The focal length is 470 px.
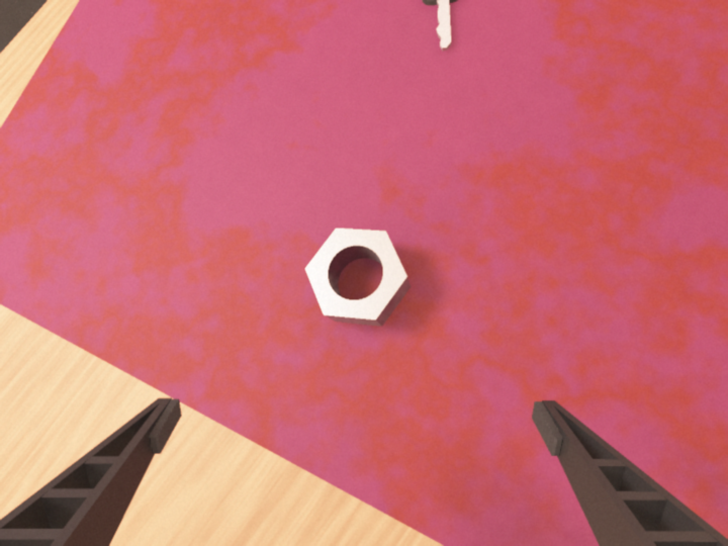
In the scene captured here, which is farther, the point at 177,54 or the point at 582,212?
the point at 177,54

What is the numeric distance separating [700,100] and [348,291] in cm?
18.1

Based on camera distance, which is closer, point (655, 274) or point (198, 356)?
point (655, 274)

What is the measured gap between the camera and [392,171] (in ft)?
0.755

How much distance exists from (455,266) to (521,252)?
0.097ft

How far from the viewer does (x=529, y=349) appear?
0.652 feet

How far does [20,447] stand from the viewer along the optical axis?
23.0 centimetres

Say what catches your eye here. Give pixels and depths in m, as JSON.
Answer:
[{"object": "nut", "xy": [345, 254], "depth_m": 0.210}, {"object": "key", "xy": [442, 21], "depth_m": 0.243}]

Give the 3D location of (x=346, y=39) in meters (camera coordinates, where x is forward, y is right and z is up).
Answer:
(0.254, -0.010, 0.126)

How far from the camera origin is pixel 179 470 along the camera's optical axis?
213mm

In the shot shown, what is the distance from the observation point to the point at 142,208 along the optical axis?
9.88 inches

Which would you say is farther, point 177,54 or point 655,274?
point 177,54

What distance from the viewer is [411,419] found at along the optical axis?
0.200m

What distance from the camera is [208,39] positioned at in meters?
0.271

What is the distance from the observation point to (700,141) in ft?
0.680

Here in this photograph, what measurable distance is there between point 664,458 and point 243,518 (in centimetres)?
17.3

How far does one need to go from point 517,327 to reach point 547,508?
71mm

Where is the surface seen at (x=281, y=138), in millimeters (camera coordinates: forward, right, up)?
(246, -43, 71)
